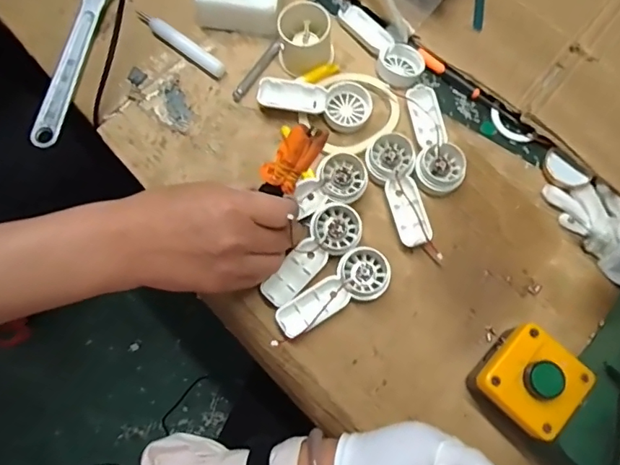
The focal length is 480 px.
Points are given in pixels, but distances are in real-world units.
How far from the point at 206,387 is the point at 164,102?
759 mm

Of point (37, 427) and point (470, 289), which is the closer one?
point (470, 289)

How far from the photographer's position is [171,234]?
0.355 metres

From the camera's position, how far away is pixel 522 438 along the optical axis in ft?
1.331

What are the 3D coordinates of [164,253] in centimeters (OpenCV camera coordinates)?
(-10.6, 1.5, 35.8)

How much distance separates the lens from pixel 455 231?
18.15 inches

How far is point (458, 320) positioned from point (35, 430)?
1.002 m

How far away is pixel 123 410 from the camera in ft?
3.490

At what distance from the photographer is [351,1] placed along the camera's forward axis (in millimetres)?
541

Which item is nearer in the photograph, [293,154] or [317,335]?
[293,154]

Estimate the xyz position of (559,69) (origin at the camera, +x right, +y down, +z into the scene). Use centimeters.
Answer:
(26.6, -17.4, 50.8)

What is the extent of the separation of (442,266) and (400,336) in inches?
3.06

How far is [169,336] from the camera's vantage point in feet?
3.661

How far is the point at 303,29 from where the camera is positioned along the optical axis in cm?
50.6

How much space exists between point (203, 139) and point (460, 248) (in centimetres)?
27.5

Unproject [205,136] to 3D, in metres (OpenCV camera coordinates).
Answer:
(-0.104, -0.096, 0.492)

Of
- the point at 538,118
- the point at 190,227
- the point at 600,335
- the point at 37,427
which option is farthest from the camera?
the point at 37,427

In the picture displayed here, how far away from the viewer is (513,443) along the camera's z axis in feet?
1.330

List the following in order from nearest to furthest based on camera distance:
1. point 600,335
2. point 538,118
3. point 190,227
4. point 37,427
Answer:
point 190,227, point 600,335, point 538,118, point 37,427

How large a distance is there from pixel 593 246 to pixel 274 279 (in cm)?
30.5

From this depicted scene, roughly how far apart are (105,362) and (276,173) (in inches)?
35.45

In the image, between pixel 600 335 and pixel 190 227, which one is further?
pixel 600 335

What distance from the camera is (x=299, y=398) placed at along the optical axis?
438mm
